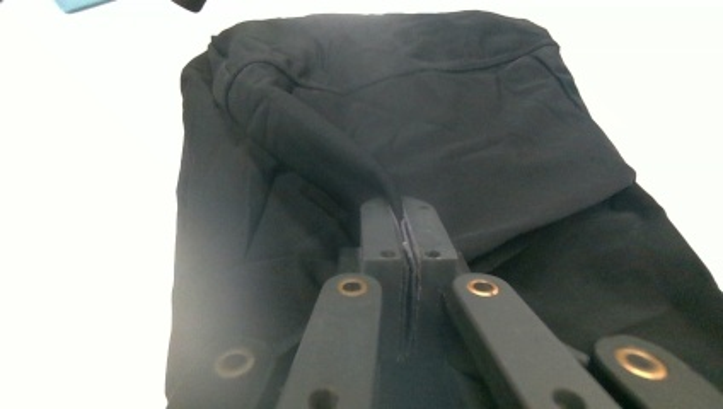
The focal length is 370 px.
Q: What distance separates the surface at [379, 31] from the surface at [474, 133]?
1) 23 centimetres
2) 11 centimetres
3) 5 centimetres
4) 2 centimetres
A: 2) 11 centimetres
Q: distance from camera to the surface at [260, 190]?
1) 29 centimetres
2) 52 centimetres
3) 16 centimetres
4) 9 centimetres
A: 3) 16 centimetres
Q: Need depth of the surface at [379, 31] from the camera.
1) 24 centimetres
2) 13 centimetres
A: 1) 24 centimetres
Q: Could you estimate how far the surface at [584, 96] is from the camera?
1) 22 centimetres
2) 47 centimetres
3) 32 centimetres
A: 1) 22 centimetres
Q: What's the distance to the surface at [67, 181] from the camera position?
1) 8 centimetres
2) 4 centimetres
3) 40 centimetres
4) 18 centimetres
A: 4) 18 centimetres
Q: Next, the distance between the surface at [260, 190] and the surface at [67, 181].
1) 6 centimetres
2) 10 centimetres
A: 2) 10 centimetres
